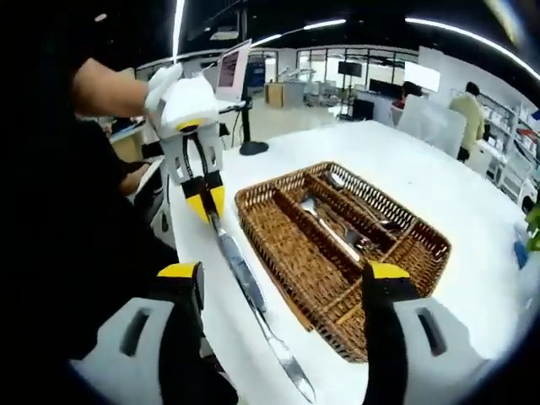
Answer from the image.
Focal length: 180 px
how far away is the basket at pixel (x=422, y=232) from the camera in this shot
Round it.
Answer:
25 cm
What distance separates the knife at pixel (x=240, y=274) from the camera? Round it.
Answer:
19 cm
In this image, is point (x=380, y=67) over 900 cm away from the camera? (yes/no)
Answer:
No
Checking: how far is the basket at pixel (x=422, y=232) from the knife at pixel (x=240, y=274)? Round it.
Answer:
32 cm
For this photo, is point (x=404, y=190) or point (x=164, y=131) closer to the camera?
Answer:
Point (x=164, y=131)
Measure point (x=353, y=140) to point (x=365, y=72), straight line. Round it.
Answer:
515 cm
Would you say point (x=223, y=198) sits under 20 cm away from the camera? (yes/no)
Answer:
No
